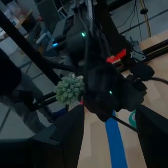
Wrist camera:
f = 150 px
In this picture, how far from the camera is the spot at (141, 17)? 103.9 inches.
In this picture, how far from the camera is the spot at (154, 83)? 24.1 inches.
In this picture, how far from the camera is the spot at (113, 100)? 11.2 inches.
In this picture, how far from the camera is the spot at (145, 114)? 3.3 inches.
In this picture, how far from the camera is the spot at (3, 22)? 23.2 inches.
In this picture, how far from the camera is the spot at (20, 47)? 25.7 inches.
